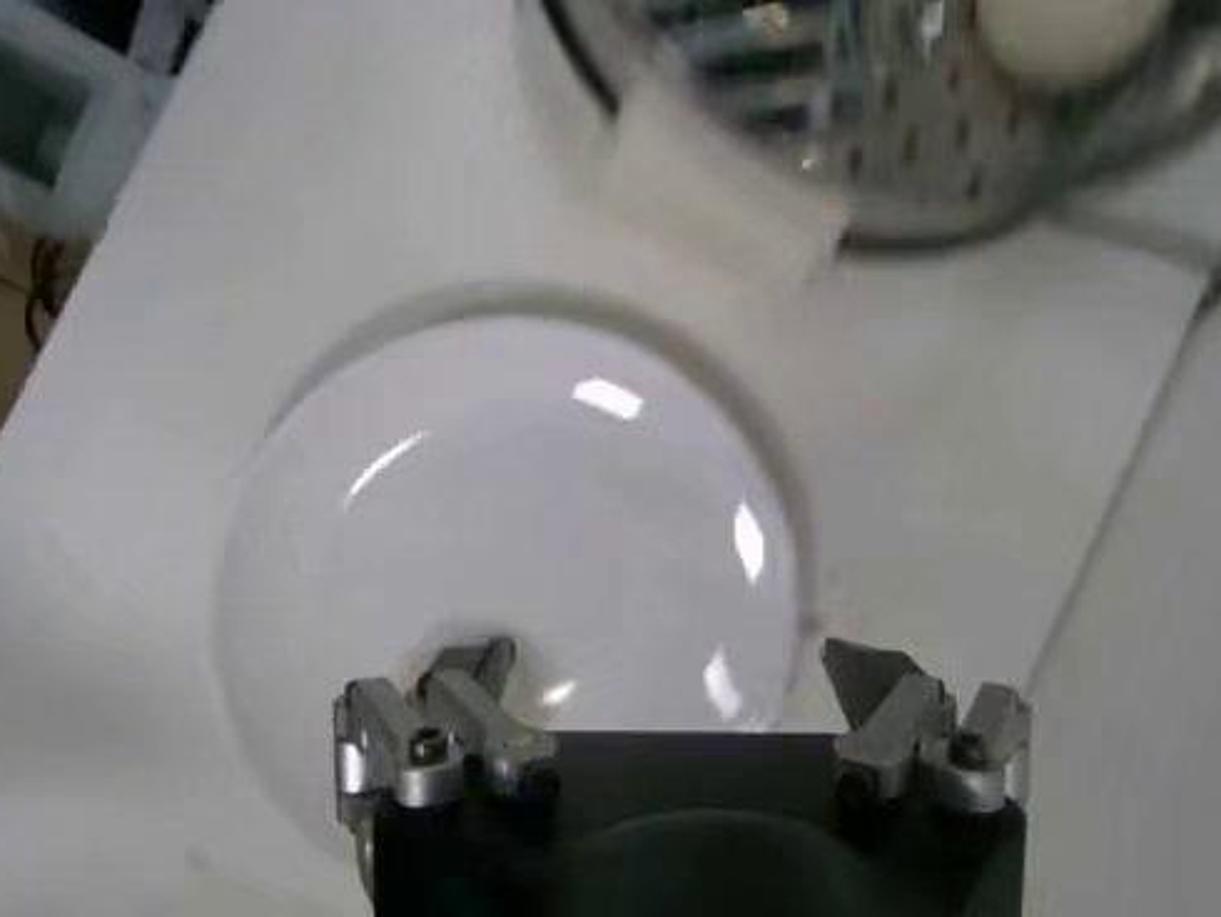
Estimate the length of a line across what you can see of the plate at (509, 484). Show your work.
True span ≈ 30.2 cm
Edges: (218, 643), (766, 475)
Apparent span = √((766 - 218)² + (643 - 475)²) = 573 px
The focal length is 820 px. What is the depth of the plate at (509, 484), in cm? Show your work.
Depth = focal length · true span / apparent span = 820 · 30.2 / 573 = 43.2 cm
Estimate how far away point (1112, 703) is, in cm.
50.2
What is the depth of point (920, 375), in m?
0.493
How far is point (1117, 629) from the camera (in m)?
0.499
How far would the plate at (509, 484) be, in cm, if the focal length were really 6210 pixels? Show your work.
Depth = focal length · true span / apparent span = 6210 · 30.2 / 573 = 327.3 cm
